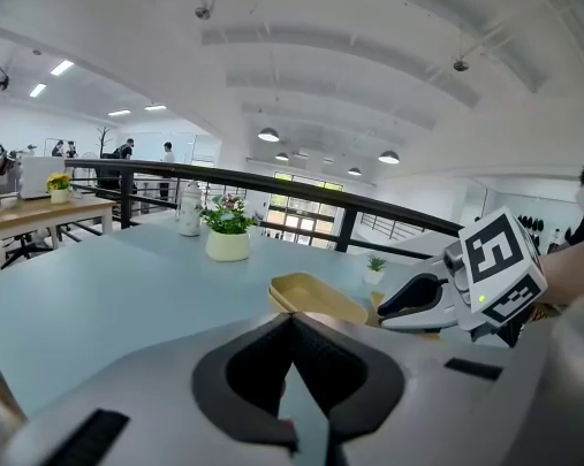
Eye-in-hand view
Which of these two is further from the camera: the surface at 210,289, the surface at 145,157? Reply in plain English. The surface at 145,157 lies farther out.
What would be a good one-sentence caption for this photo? Two grippers work at a light blue table with a tan tray and potted plants, beside a black railing in a bright white hall.
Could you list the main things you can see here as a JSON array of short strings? ["gripper jaws", "second gripper with black-and-white markers", "tan tray", "potted flowers", "small green potted plant", "white bottle", "light blue table", "black railing", "yellow potted flowers", "people in the background", "ceiling lamps"]
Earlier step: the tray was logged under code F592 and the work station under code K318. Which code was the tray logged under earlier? F592
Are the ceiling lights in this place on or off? Switched on
What is the distance between the camera and the surface at 347,196? Reply in plain English. Roughly 2.6 feet.
Can you tell how far the point at 317,297 is from the camera? Reply in plain English. The point at 317,297 sits about 1.1 feet away.
